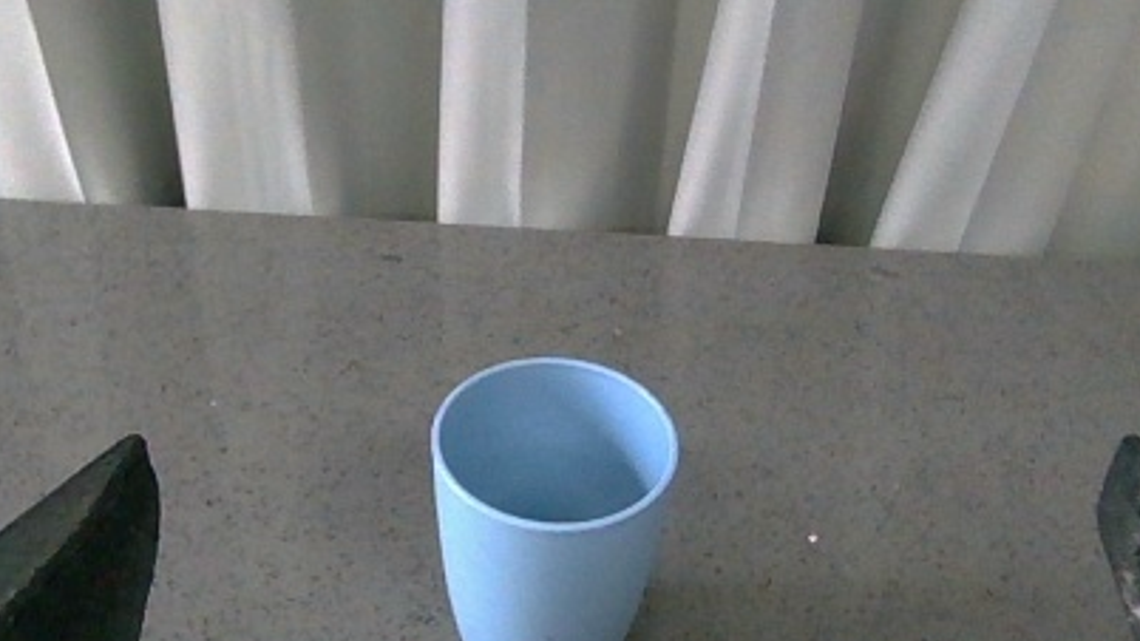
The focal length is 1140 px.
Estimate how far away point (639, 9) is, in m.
0.608
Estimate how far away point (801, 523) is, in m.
0.472
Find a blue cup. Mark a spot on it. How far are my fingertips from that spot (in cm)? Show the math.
Where the fingertips would meet: pixel (610, 479), depth: about 10.2 cm
Blue cup: pixel (554, 449), depth: about 40.9 cm
Forward = object depth - fingertip depth = 40.9 - 10.2 = 30.7 cm
Right of the fingertips: about 0.7 cm
Down from the fingertips: about 5.4 cm
Distance = sqrt(forward^2 + right^2 + down^2) = sqrt(30.7^2 + 0.7^2 + 5.4^2) = 31.2 cm
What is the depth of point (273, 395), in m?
0.534
